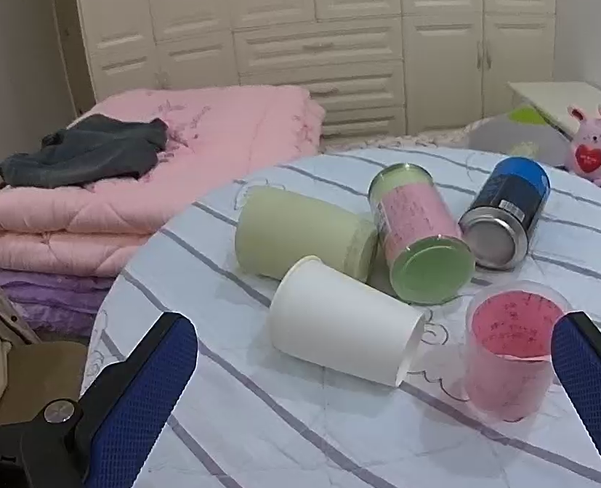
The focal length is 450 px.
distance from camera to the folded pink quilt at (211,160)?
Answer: 105.7 centimeters
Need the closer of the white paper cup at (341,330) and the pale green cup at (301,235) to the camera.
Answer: the white paper cup
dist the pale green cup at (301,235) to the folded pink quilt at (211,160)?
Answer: 76.9 centimeters
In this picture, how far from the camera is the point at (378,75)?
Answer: 192.7 centimeters
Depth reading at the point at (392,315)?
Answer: 26.1 centimeters
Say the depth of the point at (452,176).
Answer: 50.2 centimeters
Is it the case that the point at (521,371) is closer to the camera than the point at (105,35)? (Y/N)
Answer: Y
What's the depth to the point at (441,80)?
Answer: 191.8 centimeters
